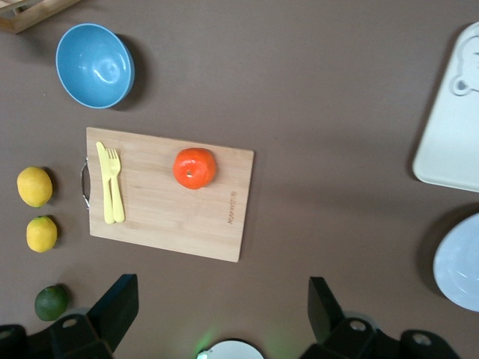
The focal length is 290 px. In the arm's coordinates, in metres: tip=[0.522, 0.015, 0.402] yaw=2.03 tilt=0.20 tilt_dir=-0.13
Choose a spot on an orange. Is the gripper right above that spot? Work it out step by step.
Orange: at (195, 164)
Spot straight below the gripper: (260, 161)
Gap right in the image ≈ -0.107 m
Gap up in the image ≈ 0.006 m
Image right, in the arm's axes = (cos(yaw), sin(yaw)) = (cos(2.03), sin(2.03)) = (-0.443, 0.896)
Image up, in the arm's axes = (-sin(yaw), cos(yaw)) = (-0.896, -0.443)
Move = gap right × image right + gap up × image up = -0.107 × (-0.443, 0.896) + 0.006 × (-0.896, -0.443) = (0.042, -0.099) m
Goal = tip + move = (0.522, 0.015) + (0.042, -0.099) = (0.564, -0.084) m
Length of the move = √(0.042² + (-0.099)²) = 0.108 m
Lined up (within 0.02 m)? 0.108 ≥ 0.02, so no
